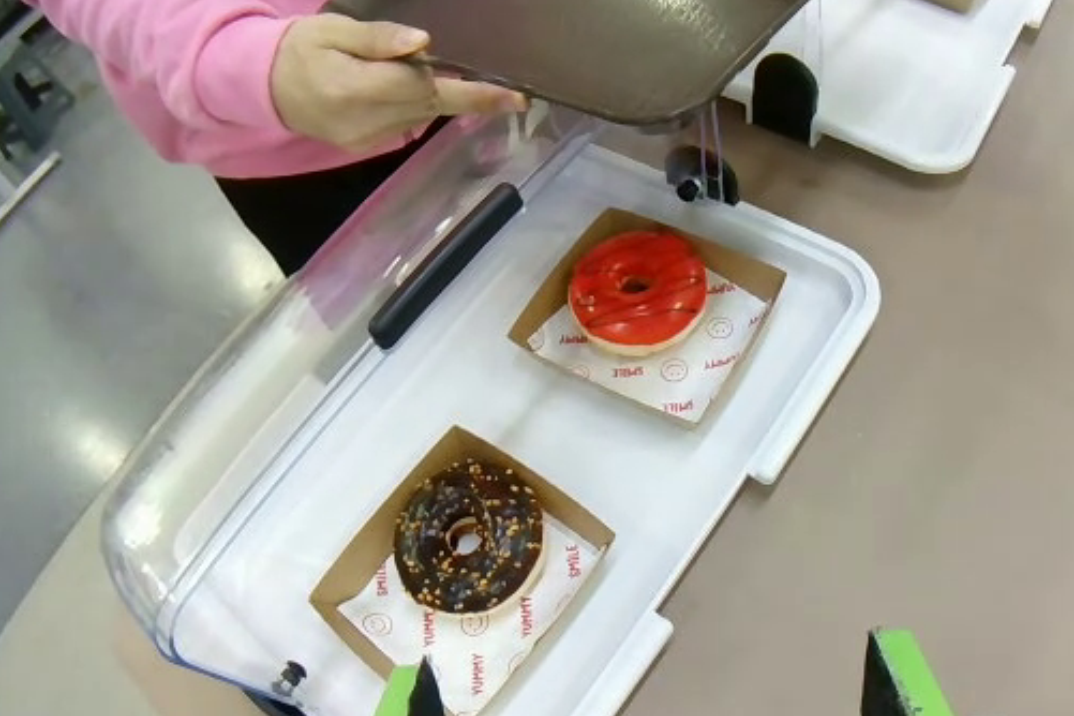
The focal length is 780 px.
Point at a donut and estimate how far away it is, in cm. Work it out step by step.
Location: (468, 532)
Opposite edges: (469, 459), (469, 612)
Apparent size = 612 - 459 = 153 px
Real size ≈ 9.2 cm
Distance from the camera = focal length × real size / apparent size = 780 × 9.2 / 153 = 46.9 cm
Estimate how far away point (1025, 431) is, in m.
0.467
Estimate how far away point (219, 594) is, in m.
0.463
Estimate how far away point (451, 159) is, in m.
0.367
